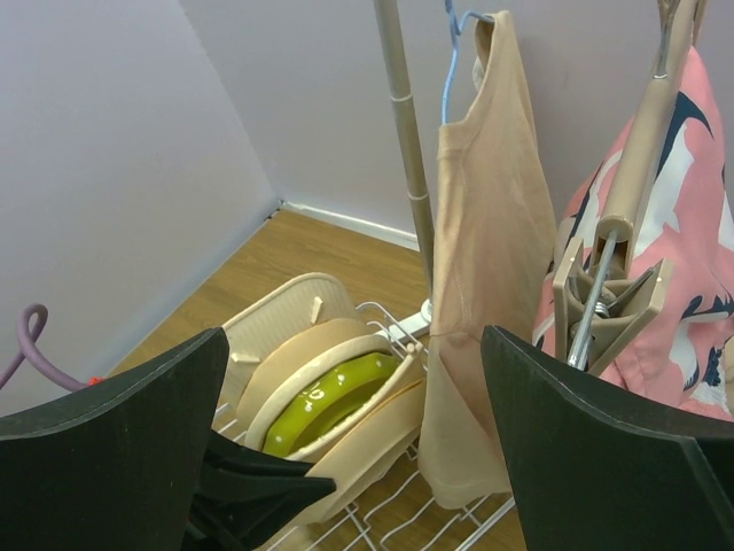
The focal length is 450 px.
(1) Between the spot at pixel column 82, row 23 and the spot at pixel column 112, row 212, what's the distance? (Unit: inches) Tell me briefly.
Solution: It's about 11.7 in.
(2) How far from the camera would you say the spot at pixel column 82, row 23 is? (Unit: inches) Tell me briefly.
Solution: Roughly 26.7 in.
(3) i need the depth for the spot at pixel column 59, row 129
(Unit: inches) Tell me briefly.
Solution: About 27.3 in from the camera.
